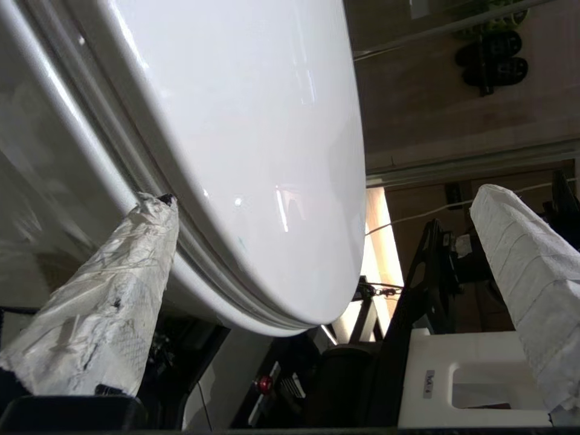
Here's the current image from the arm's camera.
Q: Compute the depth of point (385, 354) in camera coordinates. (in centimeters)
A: 49.6 centimeters.
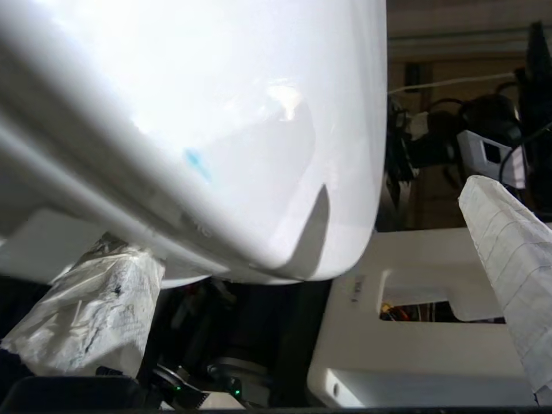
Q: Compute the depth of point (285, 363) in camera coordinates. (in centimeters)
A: 35.8 centimeters.
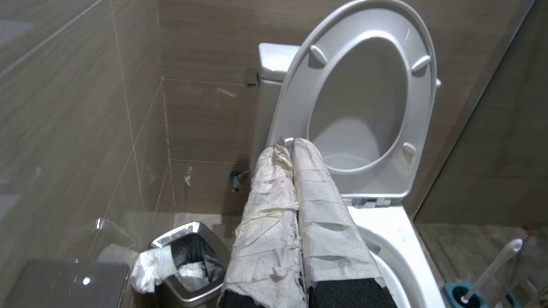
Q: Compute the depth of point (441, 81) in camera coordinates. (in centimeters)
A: 104.3 centimeters.
